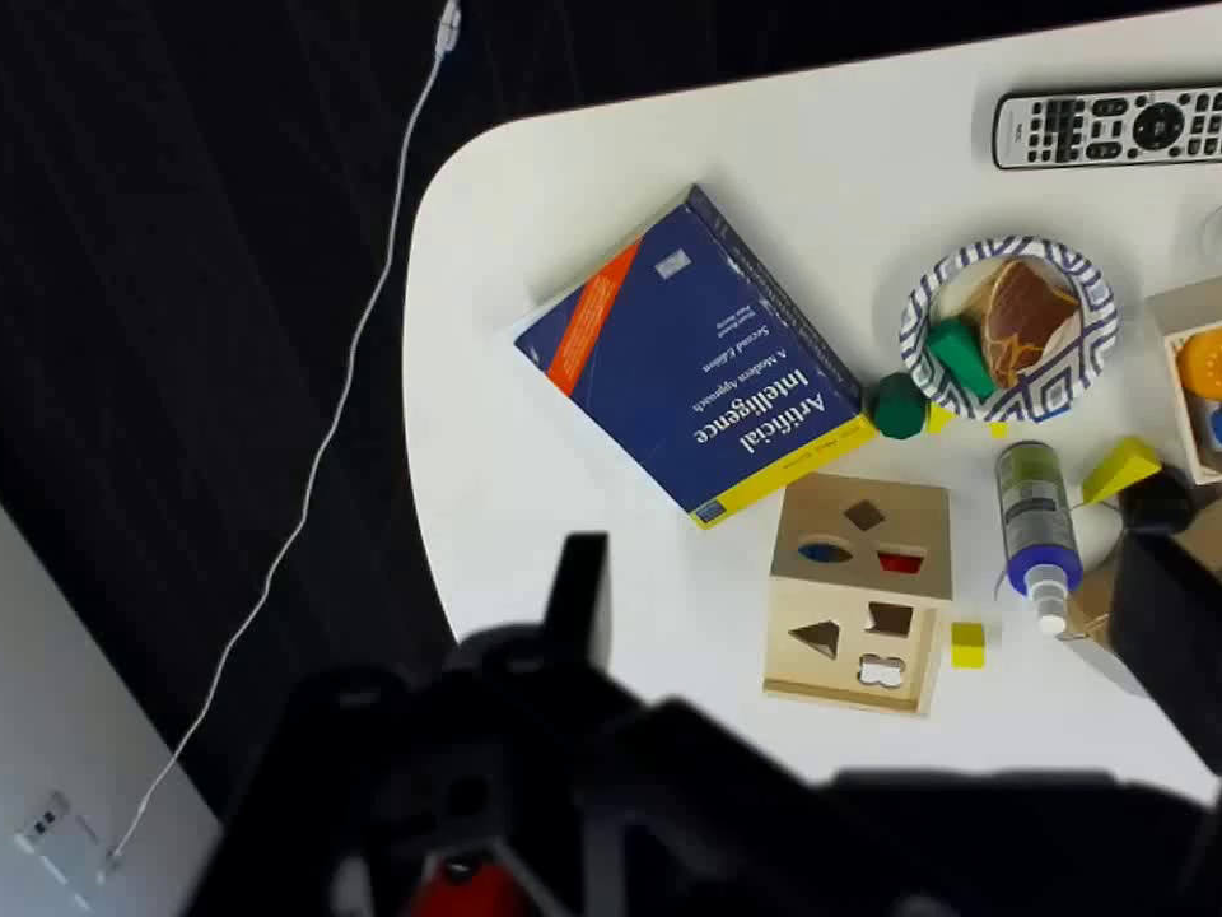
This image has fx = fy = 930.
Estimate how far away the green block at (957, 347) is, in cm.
72.5
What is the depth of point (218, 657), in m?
2.322
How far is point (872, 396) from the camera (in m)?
0.766
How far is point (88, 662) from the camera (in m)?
2.236
